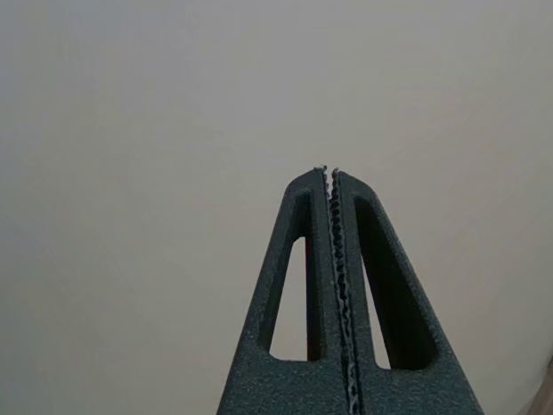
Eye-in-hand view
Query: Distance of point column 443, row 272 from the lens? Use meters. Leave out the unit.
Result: 0.644
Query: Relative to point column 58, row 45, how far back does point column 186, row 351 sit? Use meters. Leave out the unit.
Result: 0.225
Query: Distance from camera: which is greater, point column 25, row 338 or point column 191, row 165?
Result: point column 25, row 338
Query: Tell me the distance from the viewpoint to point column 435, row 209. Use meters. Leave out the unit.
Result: 0.593
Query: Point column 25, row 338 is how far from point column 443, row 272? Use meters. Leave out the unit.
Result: 0.500
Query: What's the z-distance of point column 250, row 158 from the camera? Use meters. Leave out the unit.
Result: 0.549
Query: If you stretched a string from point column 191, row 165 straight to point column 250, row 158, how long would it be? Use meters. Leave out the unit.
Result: 0.057
